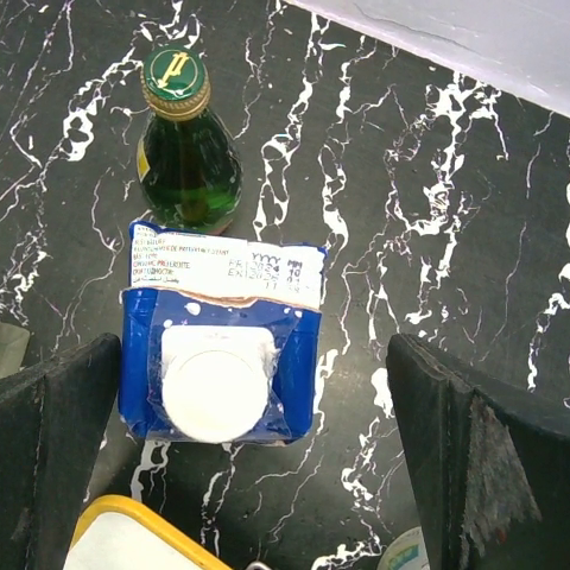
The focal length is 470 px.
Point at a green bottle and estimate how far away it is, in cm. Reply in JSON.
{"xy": [188, 163], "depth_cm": 24.3}
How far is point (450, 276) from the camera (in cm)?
39.6
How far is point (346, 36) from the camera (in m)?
0.410
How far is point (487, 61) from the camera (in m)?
0.410
